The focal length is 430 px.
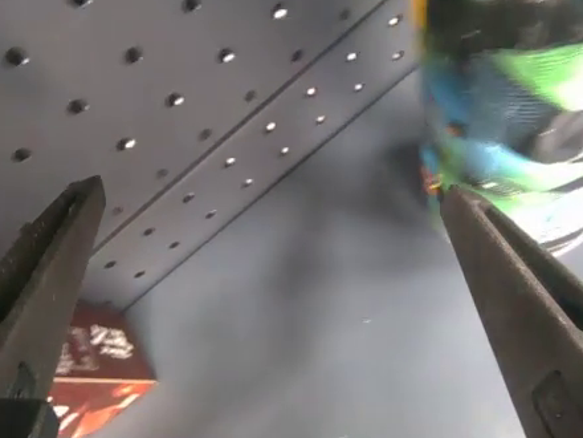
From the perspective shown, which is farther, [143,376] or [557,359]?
[143,376]

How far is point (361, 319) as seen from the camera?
7.68 inches

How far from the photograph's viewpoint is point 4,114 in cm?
11.4

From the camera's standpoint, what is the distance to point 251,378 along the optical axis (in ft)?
0.640

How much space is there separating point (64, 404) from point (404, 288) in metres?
0.148

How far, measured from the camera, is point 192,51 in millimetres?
142

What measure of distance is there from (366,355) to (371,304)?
0.071ft

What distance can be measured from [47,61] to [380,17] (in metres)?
0.137

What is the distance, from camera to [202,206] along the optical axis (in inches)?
7.94

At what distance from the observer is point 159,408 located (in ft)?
0.658

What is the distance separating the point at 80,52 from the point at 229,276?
0.127 metres

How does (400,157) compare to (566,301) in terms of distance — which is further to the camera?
(400,157)

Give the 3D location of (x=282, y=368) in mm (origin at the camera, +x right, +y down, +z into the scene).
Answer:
(-4, 67, 194)

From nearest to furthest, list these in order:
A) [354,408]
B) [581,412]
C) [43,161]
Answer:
1. [581,412]
2. [43,161]
3. [354,408]

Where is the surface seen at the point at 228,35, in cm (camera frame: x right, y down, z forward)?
(-2.2, -6.3, 14.6)

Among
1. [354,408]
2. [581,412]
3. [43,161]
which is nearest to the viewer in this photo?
[581,412]

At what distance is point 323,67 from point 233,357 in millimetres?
137

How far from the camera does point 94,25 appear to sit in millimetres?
115

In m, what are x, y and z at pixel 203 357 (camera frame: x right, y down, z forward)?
(-0.043, 0.067, 0.204)

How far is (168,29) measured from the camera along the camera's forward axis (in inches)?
5.14

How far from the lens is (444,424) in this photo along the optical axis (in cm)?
17.9

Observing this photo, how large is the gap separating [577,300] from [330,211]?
129 millimetres
